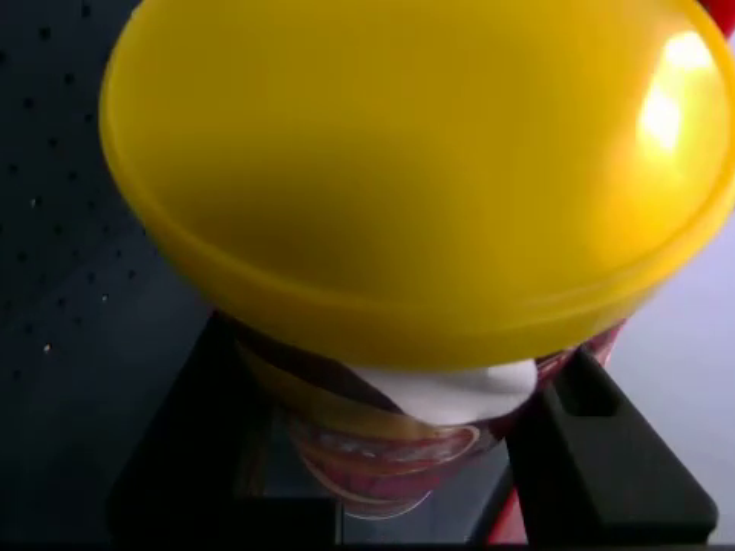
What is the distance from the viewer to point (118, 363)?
324 millimetres

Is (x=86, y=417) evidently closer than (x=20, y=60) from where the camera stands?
No

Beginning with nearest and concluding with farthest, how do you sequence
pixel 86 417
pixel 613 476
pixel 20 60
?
pixel 613 476
pixel 20 60
pixel 86 417

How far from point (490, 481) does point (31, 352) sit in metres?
0.292

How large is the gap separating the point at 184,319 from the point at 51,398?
97 mm

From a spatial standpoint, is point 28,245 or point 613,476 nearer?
point 613,476

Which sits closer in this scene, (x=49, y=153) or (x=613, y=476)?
(x=613, y=476)

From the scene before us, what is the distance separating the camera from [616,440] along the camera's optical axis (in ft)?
0.241

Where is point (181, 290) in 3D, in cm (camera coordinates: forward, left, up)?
(36.0, 13.7, -1.1)

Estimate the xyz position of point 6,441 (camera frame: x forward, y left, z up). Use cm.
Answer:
(29.2, 22.2, -10.3)

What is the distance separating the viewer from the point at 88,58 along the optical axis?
262mm

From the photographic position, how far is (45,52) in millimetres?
243

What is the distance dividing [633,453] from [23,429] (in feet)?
1.134

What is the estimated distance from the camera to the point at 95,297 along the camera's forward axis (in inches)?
13.06

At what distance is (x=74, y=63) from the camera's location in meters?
0.256

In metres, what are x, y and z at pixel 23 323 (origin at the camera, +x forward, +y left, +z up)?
(0.294, 0.212, -0.030)

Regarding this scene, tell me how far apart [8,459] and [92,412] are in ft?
0.174

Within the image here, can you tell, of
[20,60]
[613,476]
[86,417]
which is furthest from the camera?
[86,417]

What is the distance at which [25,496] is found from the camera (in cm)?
27.5

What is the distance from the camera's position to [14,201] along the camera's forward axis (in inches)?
10.24

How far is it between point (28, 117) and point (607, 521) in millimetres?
299

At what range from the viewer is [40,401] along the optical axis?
30.7 centimetres
